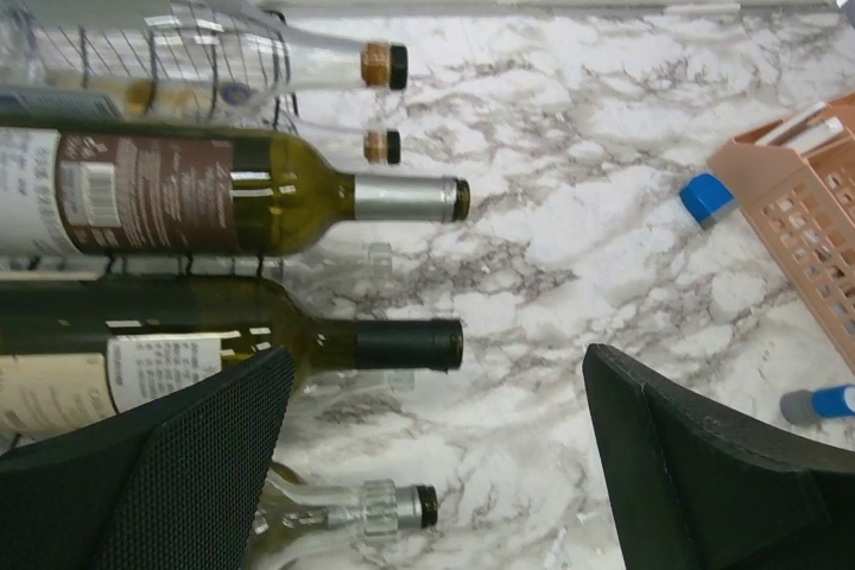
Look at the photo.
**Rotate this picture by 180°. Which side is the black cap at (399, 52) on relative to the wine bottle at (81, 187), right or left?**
Left.

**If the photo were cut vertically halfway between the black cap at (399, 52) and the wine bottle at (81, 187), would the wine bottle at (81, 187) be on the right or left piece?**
Left.

